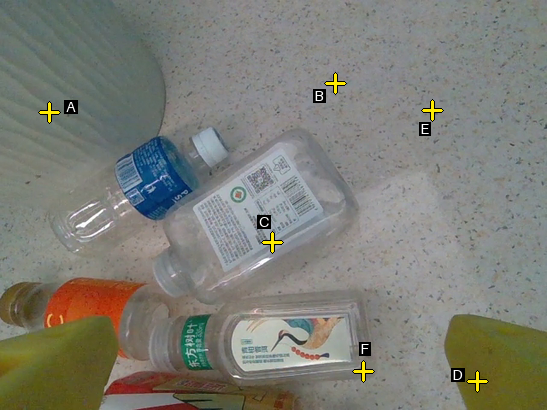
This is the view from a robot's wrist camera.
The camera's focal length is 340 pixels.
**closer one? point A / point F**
point F

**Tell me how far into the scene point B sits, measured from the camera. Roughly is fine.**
approx. 31 cm

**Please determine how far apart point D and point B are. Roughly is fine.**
approx. 28 cm

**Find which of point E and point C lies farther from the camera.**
point E

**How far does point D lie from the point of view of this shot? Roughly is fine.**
approx. 8 cm

